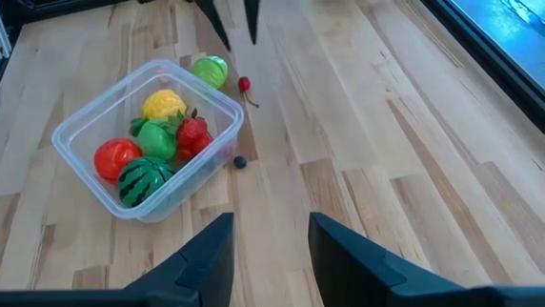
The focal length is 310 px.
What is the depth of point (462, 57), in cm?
44.2
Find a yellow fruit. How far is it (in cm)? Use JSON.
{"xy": [164, 101], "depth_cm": 39.3}
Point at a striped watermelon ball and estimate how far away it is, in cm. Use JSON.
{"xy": [144, 178], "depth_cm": 32.3}
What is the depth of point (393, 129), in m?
0.39
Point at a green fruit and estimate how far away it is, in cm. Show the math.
Position in the image: (211, 70)
Opposite edges: (197, 59), (226, 78)
Apparent span = sqrt((226 - 197)^2 + (78 - 59)^2) = 35 px
Real span ≈ 5.0 cm
Depth = focal length * real span / apparent span = 310 * 5.0 / 35 = 44.3 cm
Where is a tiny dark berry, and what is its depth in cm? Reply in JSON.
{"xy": [240, 163], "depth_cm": 37.9}
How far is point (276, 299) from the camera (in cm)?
29.5
